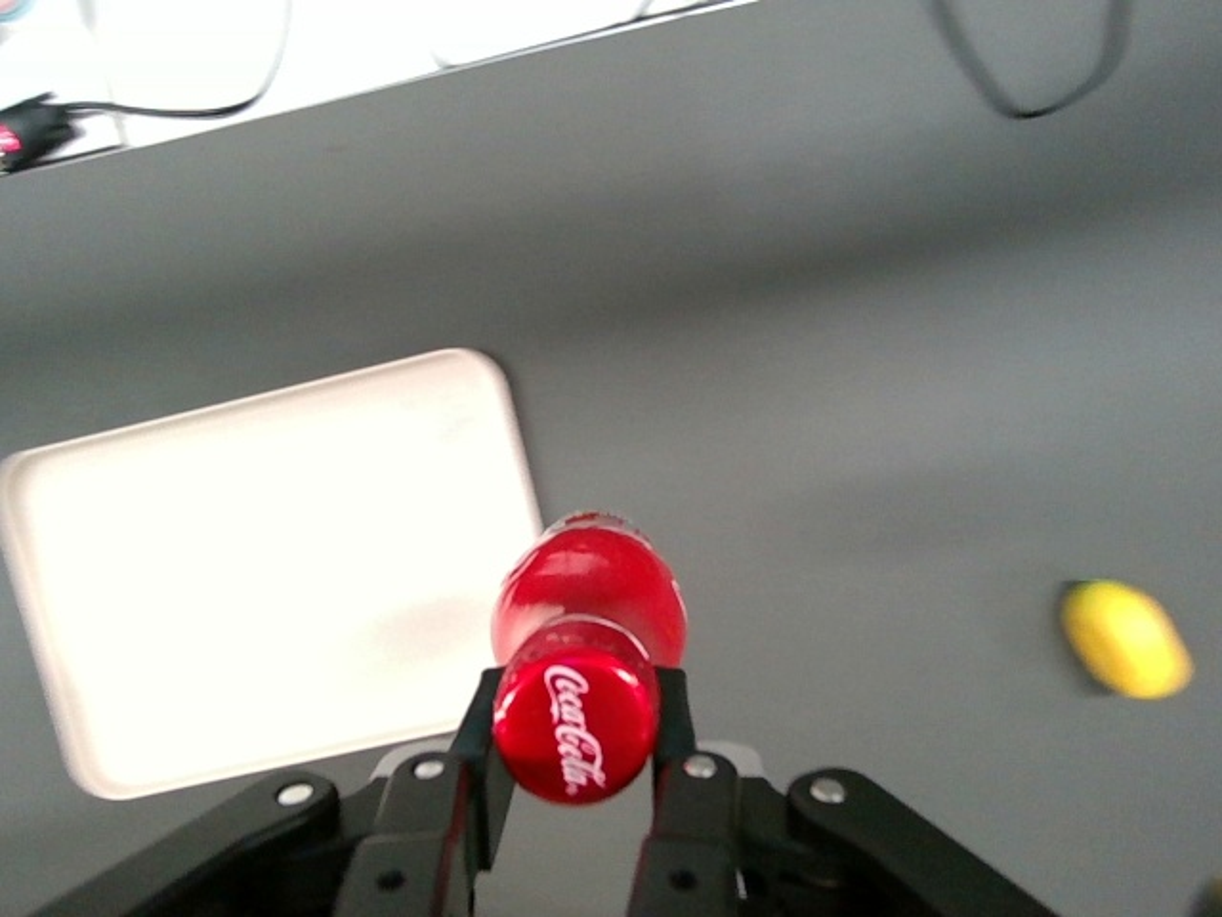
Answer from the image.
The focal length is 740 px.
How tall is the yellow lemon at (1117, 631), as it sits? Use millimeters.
46
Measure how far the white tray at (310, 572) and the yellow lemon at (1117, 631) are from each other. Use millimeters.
550
